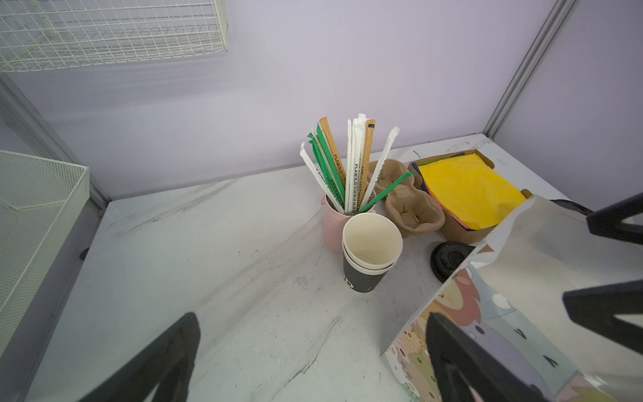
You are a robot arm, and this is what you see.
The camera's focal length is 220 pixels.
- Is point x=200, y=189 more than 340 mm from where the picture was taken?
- Yes.
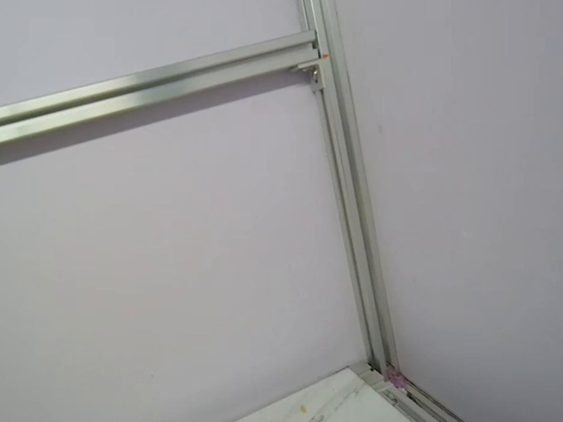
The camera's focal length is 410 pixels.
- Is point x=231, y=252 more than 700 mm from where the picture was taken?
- No.
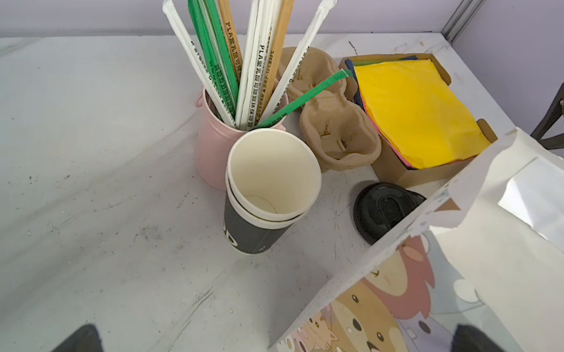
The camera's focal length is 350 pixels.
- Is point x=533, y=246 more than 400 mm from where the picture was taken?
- No.
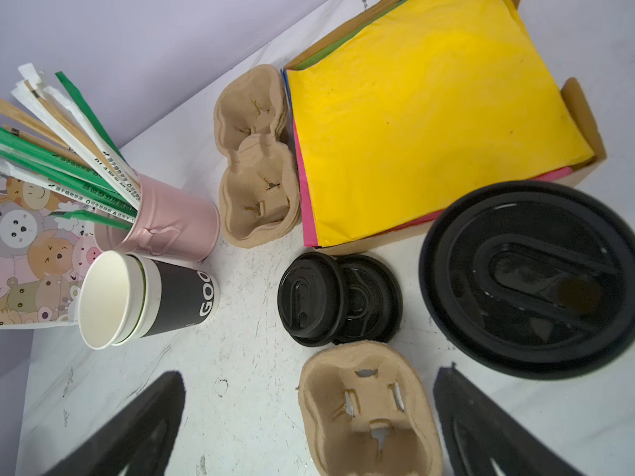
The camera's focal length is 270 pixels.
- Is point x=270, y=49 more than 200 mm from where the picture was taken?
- Yes.
